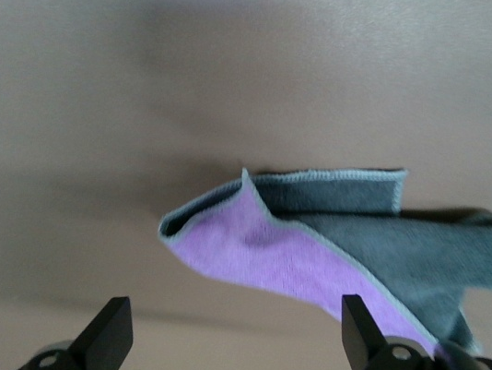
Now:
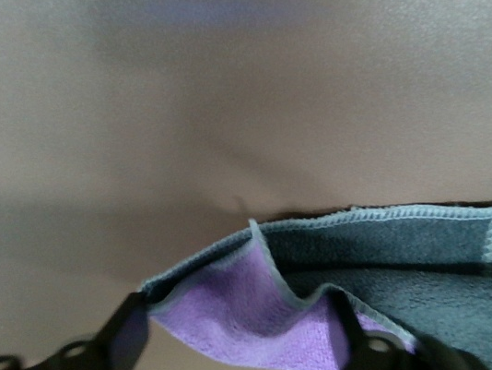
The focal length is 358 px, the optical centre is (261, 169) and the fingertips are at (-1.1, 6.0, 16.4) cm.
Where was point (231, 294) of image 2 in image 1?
[225, 224]
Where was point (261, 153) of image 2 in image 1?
[248, 128]
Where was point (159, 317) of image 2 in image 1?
[173, 246]
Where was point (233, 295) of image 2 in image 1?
[226, 225]
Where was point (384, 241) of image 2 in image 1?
[329, 194]
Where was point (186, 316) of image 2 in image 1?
[193, 240]
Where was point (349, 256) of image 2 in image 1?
[306, 204]
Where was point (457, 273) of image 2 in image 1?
[375, 215]
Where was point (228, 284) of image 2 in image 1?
[223, 218]
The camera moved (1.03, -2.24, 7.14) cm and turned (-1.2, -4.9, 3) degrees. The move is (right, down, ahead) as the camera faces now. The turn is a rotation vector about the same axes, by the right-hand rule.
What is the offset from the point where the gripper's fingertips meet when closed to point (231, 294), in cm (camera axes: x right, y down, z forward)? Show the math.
In image 1: (225, 224)
Lens distortion: small
Corrected for the turn = (225, 224) rotated by (1.2, 4.9, -3) degrees = (258, 217)
Parallax in y = 217 − 294 = -77 px
Pixels from centre = 217 − 169 = 48 px
Depth = (focal length × move down − pixels from centre × move ahead) / parallax = (358 × (-2.24) − 48 × 7.14) / (-77) = (-801.92 − 342.72) / (-77) = -1144.64 / (-77) = 14.9 cm
Right of the camera = (x − centre x) × depth / focal length = (231 − 261) × 14.9 / 358 = -1.2 cm
Down from the camera = (y − centre y) × depth / focal length = (294 − 169) × 14.9 / 358 = 5.2 cm
Offset = (right, down, depth) − fingertips = (-1.2, 5.2, 14.9) − (-1.1, 6.0, 16.4) = (-0.1, -0.8, -1.5) cm
Is that point where the fingertips would close? yes
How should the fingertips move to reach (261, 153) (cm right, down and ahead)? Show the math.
In image 1: (248, 128)
Lens distortion: small
Corrected for the turn = (248, 128) rotated by (1.2, 4.9, -3) degrees = (276, 120)
Parallax in y = 120 − 153 = -33 px
Pixels from centre = 120 − 169 = -49 px
Depth = (focal length × move down − pixels from centre × move ahead) / parallax = (358 × (-2.24) − (-49) × 7.14) / (-33) = (-801.92 − (-349.86)) / (-33) = -452.06 / (-33) = 13.7 cm
Right of the camera = (x − centre x) × depth / focal length = (261 − 261) × 13.7 / 358 = 0.0 cm
Down from the camera = (y − centre y) × depth / focal length = (153 − 169) × 13.7 / 358 = -0.6 cm
Offset = (right, down, depth) − fingertips = (0.0, -0.6, 13.7) − (-1.1, 6.0, 16.4) = (1.1, -6.6, -2.7) cm
Is that point where the fingertips would close? no
